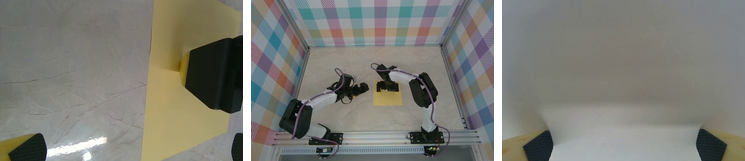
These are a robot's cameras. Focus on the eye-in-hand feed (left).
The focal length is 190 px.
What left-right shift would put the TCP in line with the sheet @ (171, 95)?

About 3.8 cm right.

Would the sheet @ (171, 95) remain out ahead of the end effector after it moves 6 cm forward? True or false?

true

